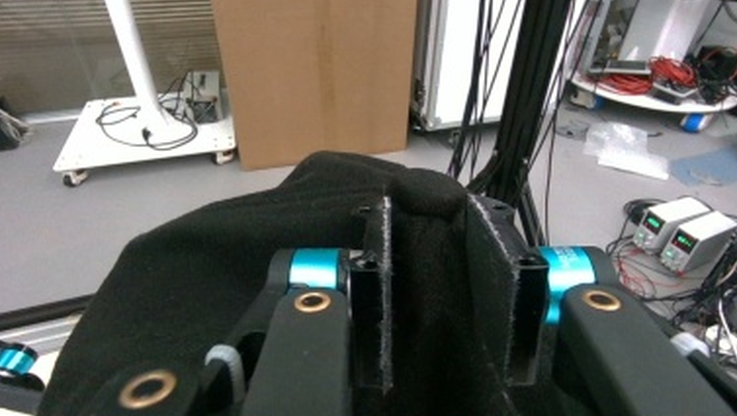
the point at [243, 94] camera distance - 5.5 ft
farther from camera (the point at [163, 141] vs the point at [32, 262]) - The point at [163, 141]
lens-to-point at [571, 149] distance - 6.9 ft
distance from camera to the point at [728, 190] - 6.0 ft
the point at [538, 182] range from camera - 6.1 ft
